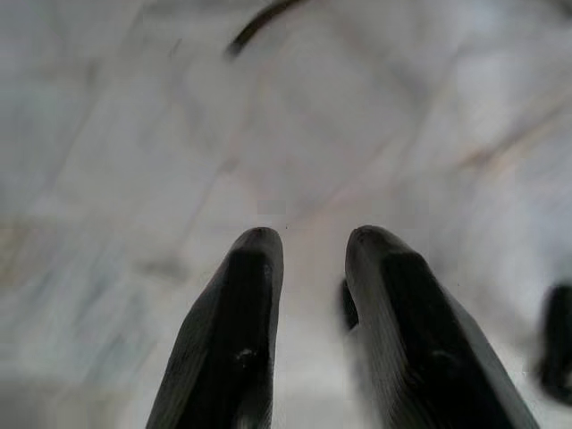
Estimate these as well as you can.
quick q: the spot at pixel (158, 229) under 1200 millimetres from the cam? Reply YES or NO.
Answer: YES.
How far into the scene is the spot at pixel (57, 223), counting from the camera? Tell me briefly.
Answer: 804 millimetres.
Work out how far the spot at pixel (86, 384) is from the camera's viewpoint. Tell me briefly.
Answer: Depth: 770 millimetres.
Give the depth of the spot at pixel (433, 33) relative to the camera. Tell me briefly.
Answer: 764 millimetres.
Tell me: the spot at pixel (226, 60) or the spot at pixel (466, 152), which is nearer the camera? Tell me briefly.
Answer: The spot at pixel (466, 152), I think.
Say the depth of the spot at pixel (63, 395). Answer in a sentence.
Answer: The spot at pixel (63, 395) sits about 779 millimetres away.
